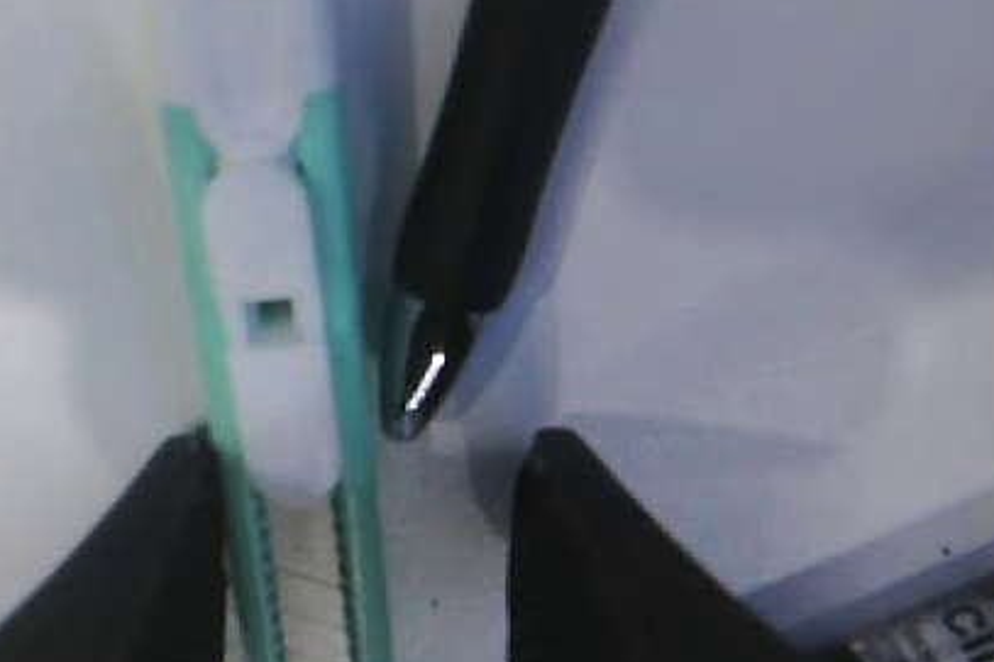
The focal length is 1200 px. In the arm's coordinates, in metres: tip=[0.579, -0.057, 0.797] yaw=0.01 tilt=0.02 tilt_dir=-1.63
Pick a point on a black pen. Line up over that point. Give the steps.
Black pen: at (528, 96)
Spot straight below the gripper: (359, 469)
Error right in the picture ≈ 0.014 m
Error up in the picture ≈ 0.040 m
Picture right, in the arm's axes = (cos(yaw), sin(yaw)) = (cos(0.01), sin(0.01)) = (1.000, 0.010)
Picture up, in the arm's axes = (-sin(yaw), cos(yaw)) = (-0.010, 1.000)
Move = error right × picture right + error up × picture up = 0.014 × (1.000, 0.010) + 0.040 × (-0.010, 1.000) = (0.014, 0.040) m
New position = tip + move = (0.579, -0.057) + (0.014, 0.040) = (0.593, -0.017) m
Distance to move = √(0.014² + 0.040²) = 0.042 m
Lined up already (within 0.02 m)? 0.042 ≥ 0.02, so no
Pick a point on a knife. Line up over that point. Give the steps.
Knife: at (284, 484)
Spot straight below the gripper: (359, 469)
Error right in the picture ≈ -0.007 m
Error up in the picture ≈ 0.005 m
Picture right, in the arm's axes = (cos(yaw), sin(yaw)) = (cos(0.01), sin(0.01)) = (1.000, 0.010)
Picture up, in the arm's axes = (-sin(yaw), cos(yaw)) = (-0.010, 1.000)
Move = error right × picture right + error up × picture up = -0.007 × (1.000, 0.010) + 0.005 × (-0.010, 1.000) = (-0.007, 0.005) m
New position = tip + move = (0.579, -0.057) + (-0.007, 0.005) = (0.572, -0.052) m
Distance to move = √((-0.007)² + 0.005²) = 0.009 m
Lined up already (within 0.02 m)? 0.009 < 0.02, so yes
